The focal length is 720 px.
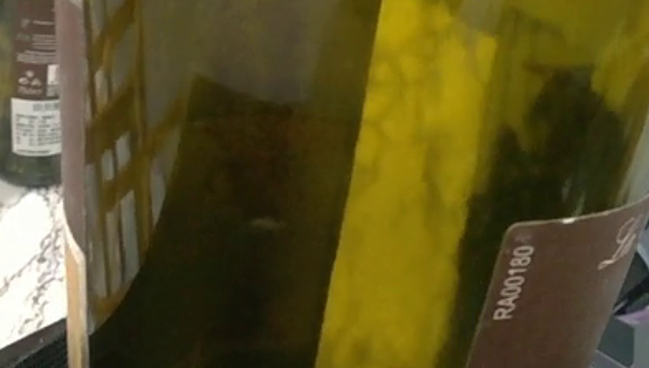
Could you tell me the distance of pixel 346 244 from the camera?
6.7 centimetres

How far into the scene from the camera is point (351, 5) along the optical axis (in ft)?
0.196

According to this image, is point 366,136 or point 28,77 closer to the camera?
point 366,136

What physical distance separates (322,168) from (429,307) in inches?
0.69

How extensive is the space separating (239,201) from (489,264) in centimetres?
2.4

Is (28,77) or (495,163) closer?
(495,163)

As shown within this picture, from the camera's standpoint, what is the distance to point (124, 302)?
0.252 feet

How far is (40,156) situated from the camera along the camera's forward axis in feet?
1.390

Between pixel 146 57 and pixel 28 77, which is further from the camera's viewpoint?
pixel 28 77

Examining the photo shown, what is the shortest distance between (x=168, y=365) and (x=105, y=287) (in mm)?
11

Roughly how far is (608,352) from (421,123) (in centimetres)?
51.5

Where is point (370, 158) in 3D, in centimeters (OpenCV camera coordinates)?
(0.4, -0.2, 6.4)

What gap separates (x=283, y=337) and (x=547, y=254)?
27mm

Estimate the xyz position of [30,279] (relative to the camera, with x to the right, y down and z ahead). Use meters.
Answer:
(-0.170, 0.055, 0.412)

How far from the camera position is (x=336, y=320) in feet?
0.231

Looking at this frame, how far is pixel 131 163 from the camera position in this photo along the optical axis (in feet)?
0.232

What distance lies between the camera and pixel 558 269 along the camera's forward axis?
2.81 inches

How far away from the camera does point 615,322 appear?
0.540 metres

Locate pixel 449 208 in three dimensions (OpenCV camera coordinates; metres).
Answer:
(0.011, 0.002, 0.065)

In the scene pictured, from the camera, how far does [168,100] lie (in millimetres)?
66
